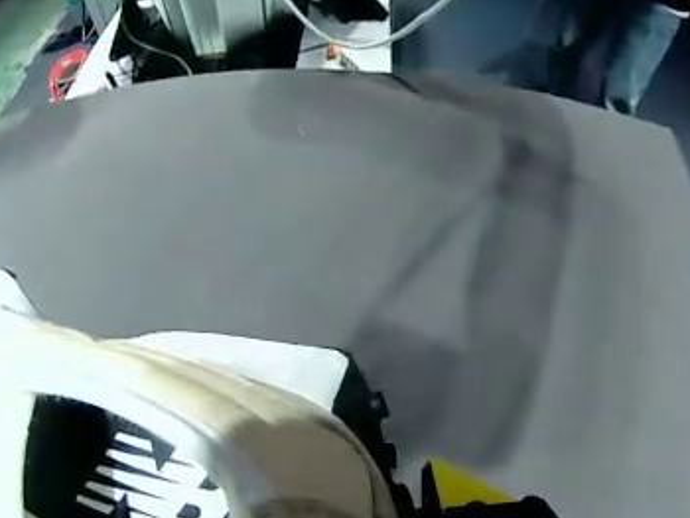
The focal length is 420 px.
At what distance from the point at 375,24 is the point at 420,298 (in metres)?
0.82

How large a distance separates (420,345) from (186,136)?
1.286 feet

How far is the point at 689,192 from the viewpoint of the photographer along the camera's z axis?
1.667ft

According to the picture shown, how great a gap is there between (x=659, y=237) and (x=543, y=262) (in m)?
0.22

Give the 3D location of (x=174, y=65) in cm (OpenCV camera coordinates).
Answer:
(-42.4, -47.2, 87.6)

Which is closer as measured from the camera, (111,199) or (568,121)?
(111,199)

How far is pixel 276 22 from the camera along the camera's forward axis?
874 millimetres

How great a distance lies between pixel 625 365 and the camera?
395mm

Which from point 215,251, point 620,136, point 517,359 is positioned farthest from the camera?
point 620,136

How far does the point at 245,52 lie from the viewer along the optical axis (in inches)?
35.06

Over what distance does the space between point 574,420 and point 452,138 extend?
37.1cm

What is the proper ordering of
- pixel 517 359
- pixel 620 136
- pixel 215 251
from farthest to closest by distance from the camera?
pixel 620 136 → pixel 215 251 → pixel 517 359

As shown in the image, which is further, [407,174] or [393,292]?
[407,174]

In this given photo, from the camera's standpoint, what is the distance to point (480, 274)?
43.6 centimetres

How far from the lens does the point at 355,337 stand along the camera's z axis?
407mm

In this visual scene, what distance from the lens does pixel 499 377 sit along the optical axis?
0.39 meters

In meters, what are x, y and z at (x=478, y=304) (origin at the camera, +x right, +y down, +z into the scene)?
(0.140, 0.047, 0.423)

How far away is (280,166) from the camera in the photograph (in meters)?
0.49

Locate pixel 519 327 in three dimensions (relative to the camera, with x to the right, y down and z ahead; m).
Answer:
(0.185, 0.072, 0.412)

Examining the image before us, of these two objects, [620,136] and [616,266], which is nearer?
[616,266]

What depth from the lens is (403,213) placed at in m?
0.46

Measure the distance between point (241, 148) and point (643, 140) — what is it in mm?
615

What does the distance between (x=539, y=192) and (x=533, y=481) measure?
13.65 inches
